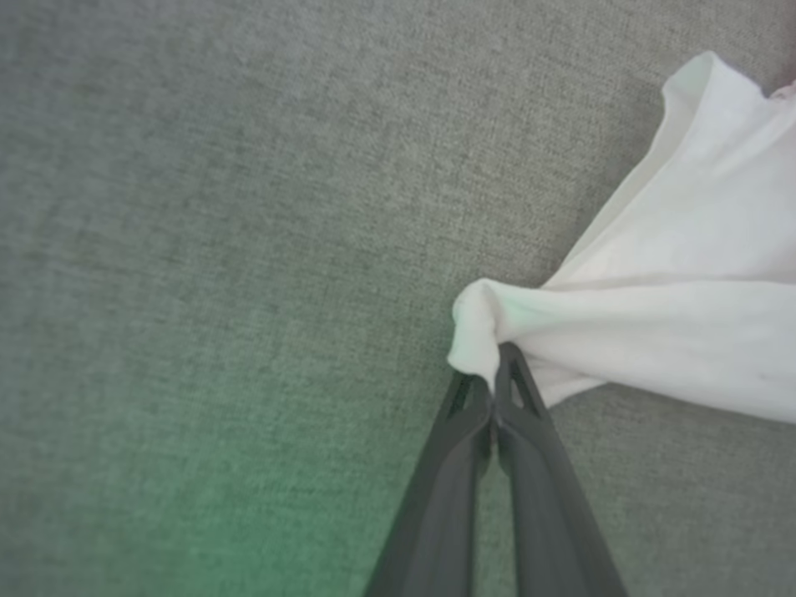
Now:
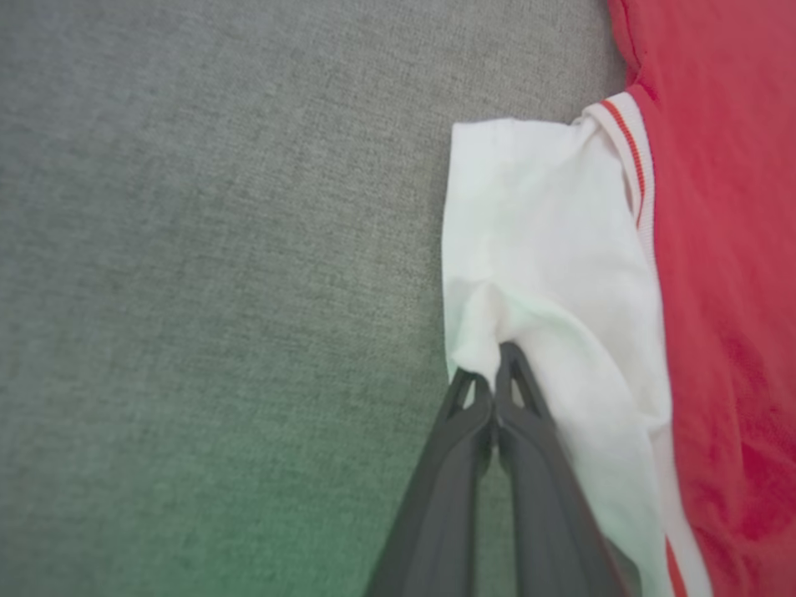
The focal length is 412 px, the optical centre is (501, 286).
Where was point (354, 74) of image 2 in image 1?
[575, 25]
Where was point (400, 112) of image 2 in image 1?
[620, 71]
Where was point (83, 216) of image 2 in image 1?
[331, 184]
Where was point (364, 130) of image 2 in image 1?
[587, 92]
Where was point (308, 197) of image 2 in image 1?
[538, 168]
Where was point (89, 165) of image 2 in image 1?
[331, 127]
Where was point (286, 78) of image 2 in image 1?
[511, 29]
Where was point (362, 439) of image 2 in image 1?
[585, 414]
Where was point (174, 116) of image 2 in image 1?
[408, 73]
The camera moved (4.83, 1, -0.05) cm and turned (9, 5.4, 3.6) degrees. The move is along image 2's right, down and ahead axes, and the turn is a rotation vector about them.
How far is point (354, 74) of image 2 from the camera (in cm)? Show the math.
Match in image 1: (575, 25)
Lens distortion: small
With the camera's turn undone = (575, 25) rotated by (-9, -5.4, -3.6) degrees = (518, 108)
Shift in x = 518 - 354 = 164 px
Pixels from centre = 518 - 501 = 17 px
Depth = (focal length * move right - pixels from centre * move ahead) / shift = (412 * 4.83 - 17 * (-0.05)) / 164 = (1989.96 - (-0.85)) / 164 = 1990.81 / 164 = 12.1 cm
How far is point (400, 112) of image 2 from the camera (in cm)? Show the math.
Match in image 1: (620, 71)
Lens distortion: small
With the camera's turn undone = (620, 71) rotated by (-9, -5.4, -3.6) degrees = (562, 146)
Shift in x = 562 - 400 = 162 px
Pixels from centre = 562 - 501 = 61 px
Depth = (focal length * move right - pixels from centre * move ahead) / shift = (412 * 4.83 - 61 * (-0.05)) / 162 = (1989.96 - (-3.05)) / 162 = 1993.01 / 162 = 12.3 cm
